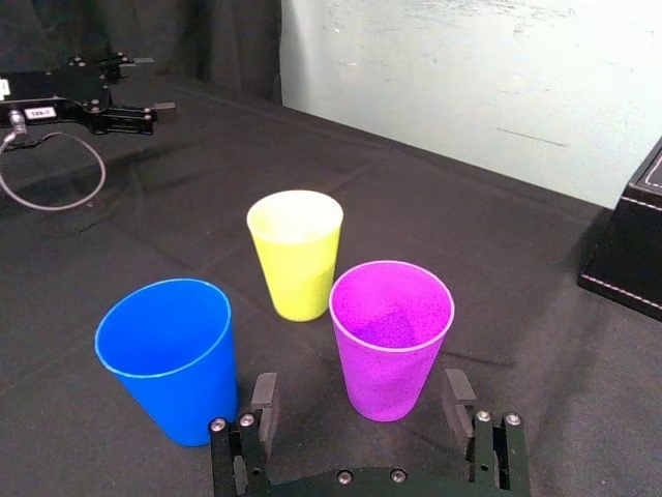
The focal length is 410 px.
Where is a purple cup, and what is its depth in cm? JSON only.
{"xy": [391, 308], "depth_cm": 25.2}
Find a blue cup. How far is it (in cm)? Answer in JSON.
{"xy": [163, 341], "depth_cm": 23.8}
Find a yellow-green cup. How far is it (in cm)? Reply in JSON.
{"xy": [295, 223], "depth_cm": 30.7}
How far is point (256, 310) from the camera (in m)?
0.318
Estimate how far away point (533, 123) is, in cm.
68.4
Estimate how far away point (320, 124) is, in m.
0.620
